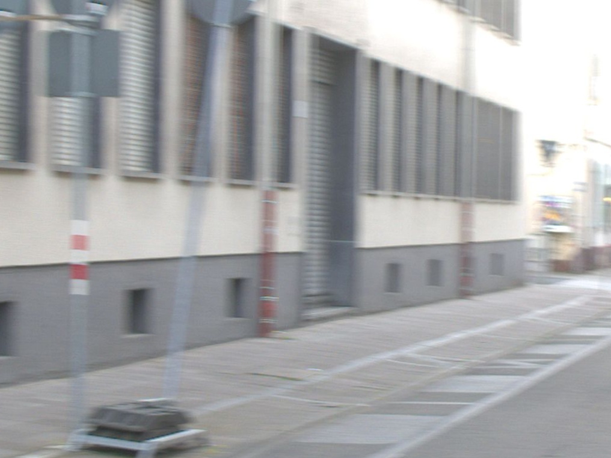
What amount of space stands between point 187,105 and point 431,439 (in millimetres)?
7662

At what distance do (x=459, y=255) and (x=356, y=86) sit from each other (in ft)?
25.1

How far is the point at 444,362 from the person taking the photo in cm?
2271

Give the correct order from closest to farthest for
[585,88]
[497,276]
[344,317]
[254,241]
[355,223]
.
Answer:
1. [254,241]
2. [344,317]
3. [355,223]
4. [497,276]
5. [585,88]

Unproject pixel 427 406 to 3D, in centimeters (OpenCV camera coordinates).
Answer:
(100, 145, 1697)

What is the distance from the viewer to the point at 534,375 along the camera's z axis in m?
20.6

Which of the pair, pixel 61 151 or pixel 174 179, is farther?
pixel 174 179

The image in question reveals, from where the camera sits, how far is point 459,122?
3678 cm

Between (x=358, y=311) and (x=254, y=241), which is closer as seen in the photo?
(x=254, y=241)

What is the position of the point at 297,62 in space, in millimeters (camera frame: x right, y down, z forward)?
(-102, -2098, 26084)

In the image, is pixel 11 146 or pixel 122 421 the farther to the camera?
pixel 11 146

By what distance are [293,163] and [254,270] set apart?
2.48m

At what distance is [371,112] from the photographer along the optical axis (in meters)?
29.7

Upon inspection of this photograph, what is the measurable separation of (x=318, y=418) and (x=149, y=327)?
4.60 meters

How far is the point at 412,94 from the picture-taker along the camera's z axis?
109 ft

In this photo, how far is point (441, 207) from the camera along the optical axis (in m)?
35.1

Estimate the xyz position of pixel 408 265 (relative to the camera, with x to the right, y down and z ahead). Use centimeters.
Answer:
(161, 58, 3248)

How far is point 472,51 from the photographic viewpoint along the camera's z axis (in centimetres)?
3755

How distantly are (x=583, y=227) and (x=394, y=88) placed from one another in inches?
1136

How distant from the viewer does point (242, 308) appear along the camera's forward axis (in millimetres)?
23294

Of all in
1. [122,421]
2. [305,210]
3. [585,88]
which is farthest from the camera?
[585,88]

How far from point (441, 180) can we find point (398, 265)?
12.0 feet

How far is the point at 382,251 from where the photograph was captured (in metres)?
30.6
